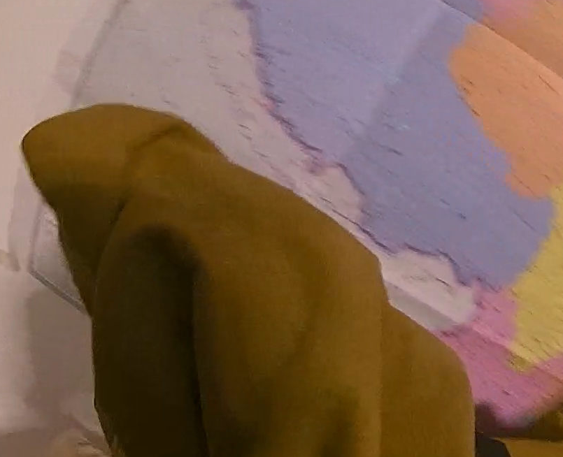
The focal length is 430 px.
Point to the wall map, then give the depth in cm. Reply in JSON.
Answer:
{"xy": [512, 97], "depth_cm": 25.9}

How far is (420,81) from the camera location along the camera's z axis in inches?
10.81

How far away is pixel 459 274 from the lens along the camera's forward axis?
294 millimetres

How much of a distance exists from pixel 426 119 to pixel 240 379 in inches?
10.14

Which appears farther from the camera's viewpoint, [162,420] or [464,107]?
[464,107]

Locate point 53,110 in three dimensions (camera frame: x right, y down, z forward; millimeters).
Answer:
(-211, -114, 346)

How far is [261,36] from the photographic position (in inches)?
11.61

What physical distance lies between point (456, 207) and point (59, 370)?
1.324ft

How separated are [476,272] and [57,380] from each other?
1.337ft

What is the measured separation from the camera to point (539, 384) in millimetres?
290

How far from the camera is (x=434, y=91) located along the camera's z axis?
0.274m

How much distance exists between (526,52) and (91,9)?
0.349 m

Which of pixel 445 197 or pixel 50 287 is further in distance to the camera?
pixel 50 287

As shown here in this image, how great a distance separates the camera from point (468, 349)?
300 millimetres

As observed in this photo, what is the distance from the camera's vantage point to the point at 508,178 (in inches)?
10.65

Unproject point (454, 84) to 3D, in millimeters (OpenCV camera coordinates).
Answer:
(113, -103, 269)

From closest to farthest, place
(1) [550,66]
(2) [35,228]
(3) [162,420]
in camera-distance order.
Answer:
(3) [162,420], (1) [550,66], (2) [35,228]

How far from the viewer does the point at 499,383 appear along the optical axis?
299mm

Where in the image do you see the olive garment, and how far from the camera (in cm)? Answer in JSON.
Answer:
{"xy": [267, 376], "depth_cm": 6.4}
